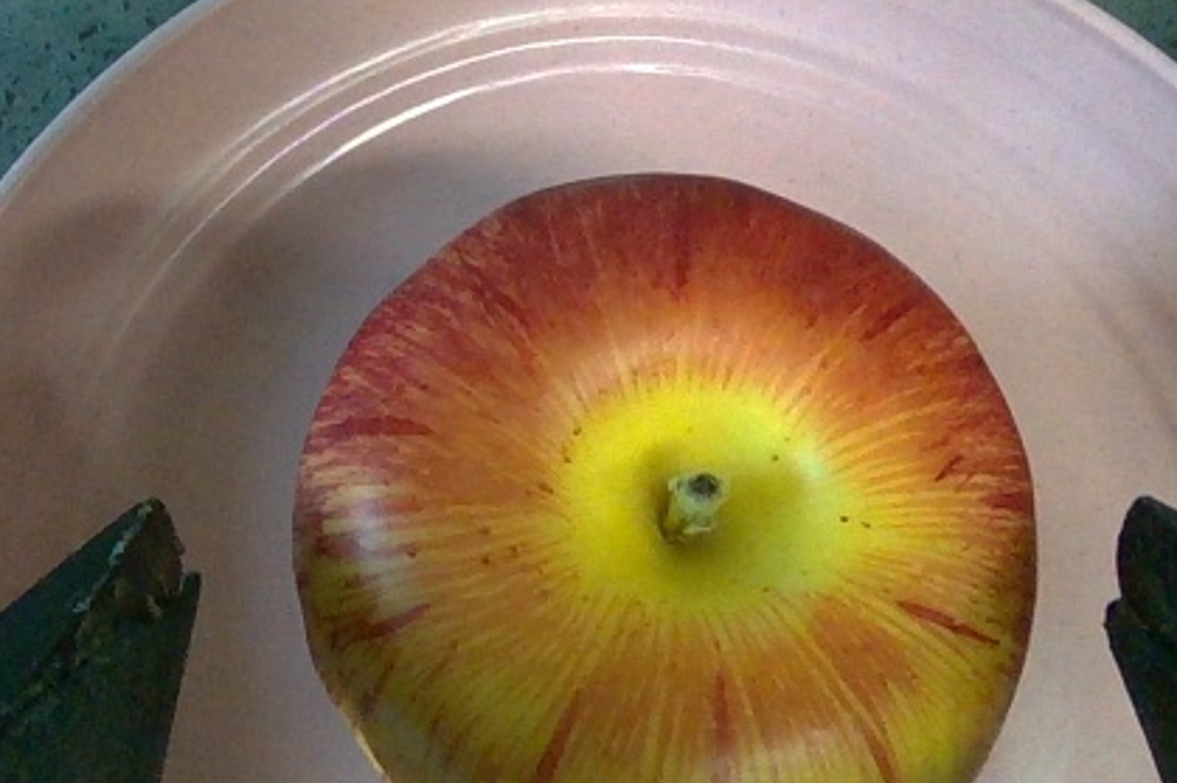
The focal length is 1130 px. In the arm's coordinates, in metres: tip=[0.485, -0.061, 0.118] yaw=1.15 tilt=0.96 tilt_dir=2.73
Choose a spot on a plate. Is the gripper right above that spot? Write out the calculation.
Plate: at (144, 307)
Spot straight below the gripper: (625, 515)
Error right in the image ≈ -0.065 m
Error up in the image ≈ 0.041 m
Image right, in the arm's axes = (cos(yaw), sin(yaw)) = (cos(1.15), sin(1.15)) = (0.408, 0.913)
Image up, in the arm's axes = (-sin(yaw), cos(yaw)) = (-0.913, 0.408)
Move = error right × image right + error up × image up = -0.065 × (0.408, 0.913) + 0.041 × (-0.913, 0.408) = (-0.064, -0.043) m
Goal = tip + move = (0.485, -0.061) + (-0.064, -0.043) = (0.421, -0.104) m
Length of the move = √((-0.064)² + (-0.043)²) = 0.077 m
Lined up (within 0.02 m)? 0.077 ≥ 0.02, so no
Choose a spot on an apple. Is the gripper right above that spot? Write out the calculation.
Apple: at (661, 529)
Spot straight below the gripper: (625, 515)
Error right in the image ≈ 0.002 m
Error up in the image ≈ -0.002 m
Image right, in the arm's axes = (cos(yaw), sin(yaw)) = (cos(1.15), sin(1.15)) = (0.408, 0.913)
Image up, in the arm's axes = (-sin(yaw), cos(yaw)) = (-0.913, 0.408)
Move = error right × image right + error up × image up = 0.002 × (0.408, 0.913) + (-0.002) × (-0.913, 0.408) = (0.003, 0.001) m
Goal = tip + move = (0.485, -0.061) + (0.003, 0.001) = (0.488, -0.060) m
Length of the move = √(0.003² + 0.001²) = 0.003 m
Lined up (within 0.02 m)? 0.003 < 0.02, so yes
